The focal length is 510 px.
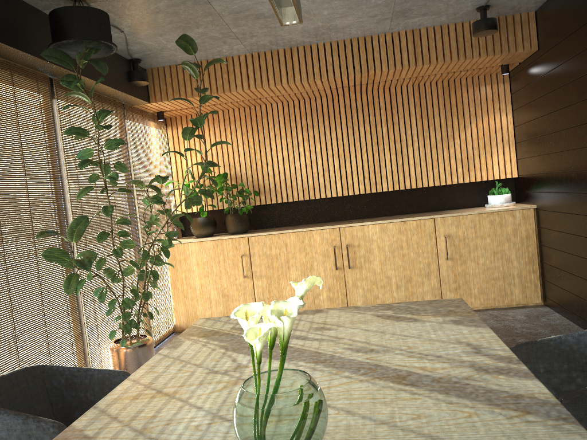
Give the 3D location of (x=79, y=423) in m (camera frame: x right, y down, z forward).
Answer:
(-0.84, 0.80, 2.00)

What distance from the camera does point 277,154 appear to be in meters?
7.54

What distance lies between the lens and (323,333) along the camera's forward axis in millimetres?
2889

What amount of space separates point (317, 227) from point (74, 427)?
16.2ft

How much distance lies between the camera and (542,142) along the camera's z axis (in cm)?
595

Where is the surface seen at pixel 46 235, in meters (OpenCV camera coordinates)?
(-1.97, 0.12, 4.06)

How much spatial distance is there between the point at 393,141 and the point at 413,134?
28 cm

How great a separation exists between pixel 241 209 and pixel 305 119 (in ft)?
5.41

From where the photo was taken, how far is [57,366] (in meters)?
2.91

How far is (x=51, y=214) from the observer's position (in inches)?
187

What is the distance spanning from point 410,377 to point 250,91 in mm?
4892

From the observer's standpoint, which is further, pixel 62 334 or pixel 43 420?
pixel 62 334

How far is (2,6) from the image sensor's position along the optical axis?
3.77 m

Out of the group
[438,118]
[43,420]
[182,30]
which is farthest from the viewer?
[438,118]

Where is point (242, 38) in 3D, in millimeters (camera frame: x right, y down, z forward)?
(-561, -1989, 5554)

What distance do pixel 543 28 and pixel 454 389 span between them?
5027 millimetres

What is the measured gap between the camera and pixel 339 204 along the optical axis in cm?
748

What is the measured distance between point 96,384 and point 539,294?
217 inches

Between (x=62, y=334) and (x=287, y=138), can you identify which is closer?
(x=62, y=334)

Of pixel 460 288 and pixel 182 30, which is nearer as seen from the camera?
pixel 182 30

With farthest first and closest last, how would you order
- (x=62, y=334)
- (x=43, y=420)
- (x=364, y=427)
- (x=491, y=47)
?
(x=491, y=47) > (x=62, y=334) > (x=43, y=420) > (x=364, y=427)

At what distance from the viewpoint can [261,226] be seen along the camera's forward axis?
7644 mm

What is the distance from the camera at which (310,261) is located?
6767 millimetres
